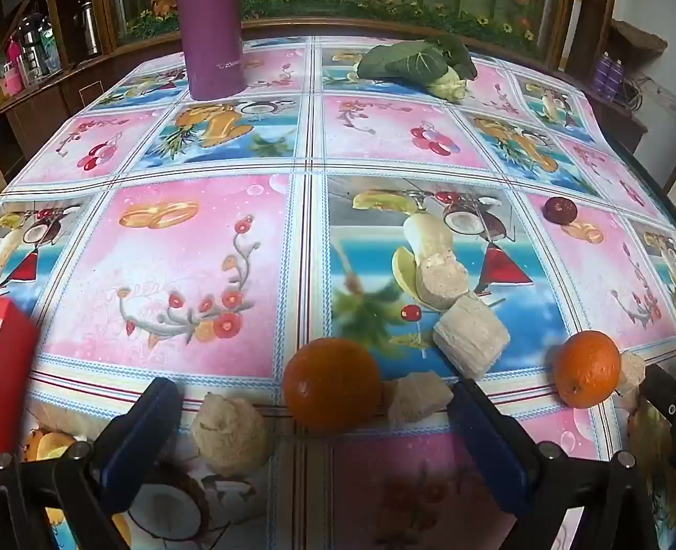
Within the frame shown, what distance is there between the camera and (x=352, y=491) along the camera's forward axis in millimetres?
90

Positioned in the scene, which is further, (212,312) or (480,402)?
(212,312)

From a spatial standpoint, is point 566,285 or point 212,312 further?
point 566,285

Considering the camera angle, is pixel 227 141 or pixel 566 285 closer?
pixel 566 285

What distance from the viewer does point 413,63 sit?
0.977 ft

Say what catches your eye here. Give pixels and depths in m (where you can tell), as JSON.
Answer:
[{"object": "purple bottle", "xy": [210, 13]}, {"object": "leafy vegetable", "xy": [417, 62], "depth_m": 0.295}, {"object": "dark red fruit", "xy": [560, 210], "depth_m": 0.177}, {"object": "orange", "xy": [331, 383], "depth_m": 0.090}]

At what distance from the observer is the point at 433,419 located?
0.352 feet

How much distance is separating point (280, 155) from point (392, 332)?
0.473ft

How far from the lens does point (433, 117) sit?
0.894ft

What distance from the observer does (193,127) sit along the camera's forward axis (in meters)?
0.237

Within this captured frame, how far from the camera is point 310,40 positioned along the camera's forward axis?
368mm

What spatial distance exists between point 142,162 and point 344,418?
0.750 ft

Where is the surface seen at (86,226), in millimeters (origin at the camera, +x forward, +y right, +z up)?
(158, -160, 33)

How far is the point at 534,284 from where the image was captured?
152 mm

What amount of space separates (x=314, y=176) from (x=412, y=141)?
9.4cm

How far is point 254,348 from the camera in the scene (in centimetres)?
12.1

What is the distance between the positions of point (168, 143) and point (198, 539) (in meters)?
0.263

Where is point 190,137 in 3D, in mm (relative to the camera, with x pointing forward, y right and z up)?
(225, -118, 113)
